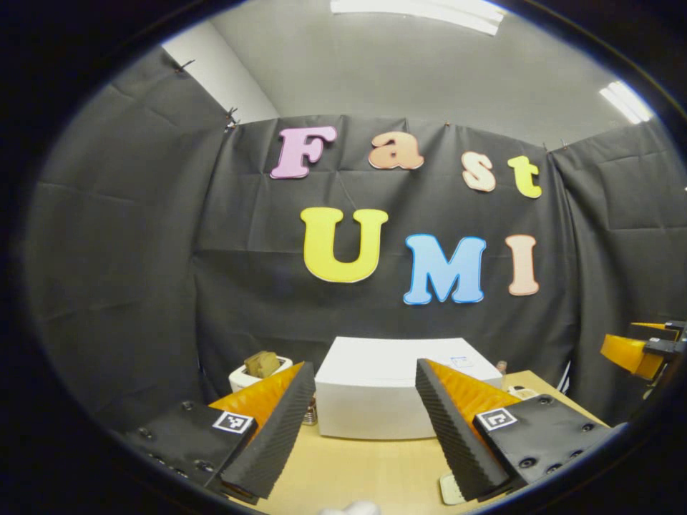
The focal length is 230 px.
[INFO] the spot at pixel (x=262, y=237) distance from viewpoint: 35.7 in
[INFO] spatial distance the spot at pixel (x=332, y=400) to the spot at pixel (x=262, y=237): 28.9 in
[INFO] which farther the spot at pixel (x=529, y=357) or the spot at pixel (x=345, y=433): the spot at pixel (x=529, y=357)
